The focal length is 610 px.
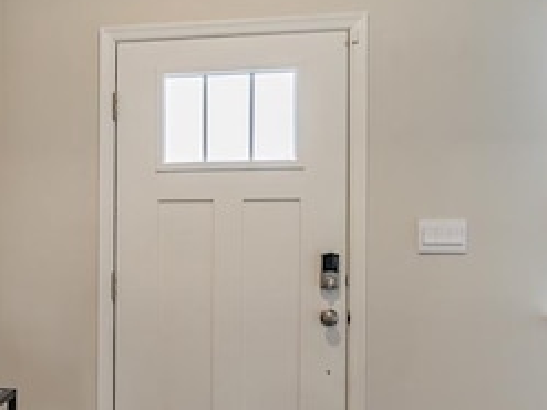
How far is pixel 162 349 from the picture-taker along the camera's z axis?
8.07ft

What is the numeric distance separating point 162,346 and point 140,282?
282 millimetres

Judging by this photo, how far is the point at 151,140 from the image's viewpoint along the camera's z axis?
2531mm

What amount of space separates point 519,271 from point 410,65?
0.89m

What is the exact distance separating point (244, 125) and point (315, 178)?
0.35 metres

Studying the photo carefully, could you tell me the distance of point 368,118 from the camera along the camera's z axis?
262cm

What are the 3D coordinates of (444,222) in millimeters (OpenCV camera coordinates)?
(618, 80, 2620)

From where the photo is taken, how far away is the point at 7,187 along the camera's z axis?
8.08 ft

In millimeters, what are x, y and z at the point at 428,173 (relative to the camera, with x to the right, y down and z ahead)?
(561, -109, 2638)

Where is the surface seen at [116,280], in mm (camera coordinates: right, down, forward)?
(-654, 313, 2472)

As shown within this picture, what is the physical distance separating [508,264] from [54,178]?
1.82 metres

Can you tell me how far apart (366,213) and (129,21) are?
1.25m

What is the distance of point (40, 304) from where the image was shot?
2428 millimetres

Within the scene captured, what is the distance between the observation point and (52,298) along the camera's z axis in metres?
2.44

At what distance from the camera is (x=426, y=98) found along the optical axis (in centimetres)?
266

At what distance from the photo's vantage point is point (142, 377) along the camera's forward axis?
2.44 meters

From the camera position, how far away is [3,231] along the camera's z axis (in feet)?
8.01

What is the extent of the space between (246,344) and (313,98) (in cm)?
102
